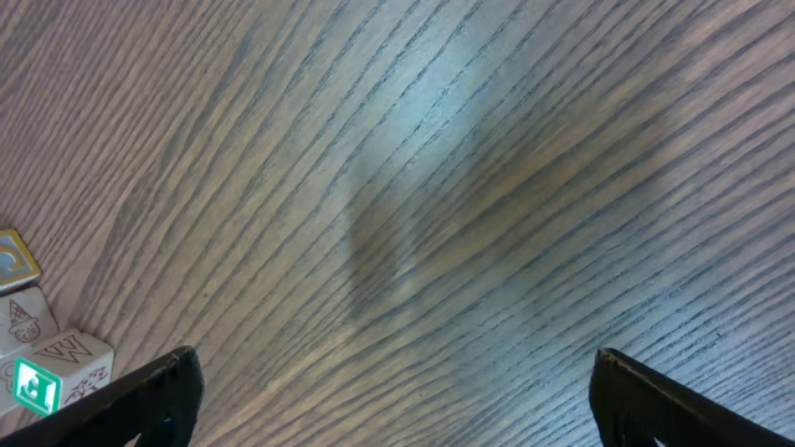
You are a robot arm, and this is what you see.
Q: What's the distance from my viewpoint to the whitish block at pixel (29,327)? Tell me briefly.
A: 22.7 cm, roughly.
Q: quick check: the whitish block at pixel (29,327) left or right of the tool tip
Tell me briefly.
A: Left, no doubt.
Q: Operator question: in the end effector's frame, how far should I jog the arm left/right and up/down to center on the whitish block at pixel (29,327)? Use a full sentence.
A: The gripper should go 20.8 cm to the left and 7.7 cm down.
